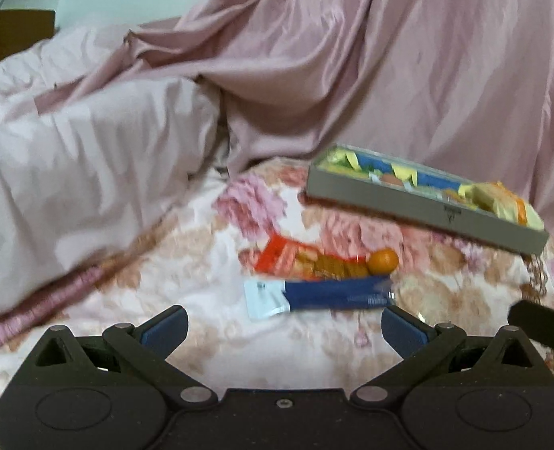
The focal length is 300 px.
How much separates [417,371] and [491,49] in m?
0.728

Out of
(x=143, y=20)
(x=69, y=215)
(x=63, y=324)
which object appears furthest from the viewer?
(x=143, y=20)

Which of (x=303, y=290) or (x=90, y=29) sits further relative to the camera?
(x=90, y=29)

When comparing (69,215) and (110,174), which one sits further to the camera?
(110,174)

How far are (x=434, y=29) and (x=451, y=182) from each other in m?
0.382

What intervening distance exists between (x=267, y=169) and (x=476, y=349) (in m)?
0.410

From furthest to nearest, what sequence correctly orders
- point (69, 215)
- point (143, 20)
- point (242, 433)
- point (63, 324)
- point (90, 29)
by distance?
point (143, 20) → point (90, 29) → point (69, 215) → point (63, 324) → point (242, 433)

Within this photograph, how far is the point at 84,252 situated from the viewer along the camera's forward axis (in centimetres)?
23.9

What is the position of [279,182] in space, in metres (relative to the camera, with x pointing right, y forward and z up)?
(0.003, 0.420, 0.060)

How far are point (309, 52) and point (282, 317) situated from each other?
0.442 m

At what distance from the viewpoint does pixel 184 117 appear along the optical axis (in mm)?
383

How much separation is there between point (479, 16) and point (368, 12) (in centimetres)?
28.2

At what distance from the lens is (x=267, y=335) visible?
0.252m

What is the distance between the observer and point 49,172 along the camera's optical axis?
0.656 feet

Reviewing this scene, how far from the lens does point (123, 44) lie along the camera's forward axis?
0.398 metres

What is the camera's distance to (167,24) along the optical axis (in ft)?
2.316

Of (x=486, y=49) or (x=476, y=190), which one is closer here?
(x=476, y=190)

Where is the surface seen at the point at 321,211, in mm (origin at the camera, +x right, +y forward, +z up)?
(59, 394, 17)

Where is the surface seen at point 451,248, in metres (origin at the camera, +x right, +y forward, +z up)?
(0.228, 0.344, -0.030)

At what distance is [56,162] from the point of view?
0.678ft

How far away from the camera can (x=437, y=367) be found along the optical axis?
6.5 centimetres

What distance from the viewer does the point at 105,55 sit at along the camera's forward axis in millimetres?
377

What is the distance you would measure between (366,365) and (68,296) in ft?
0.919
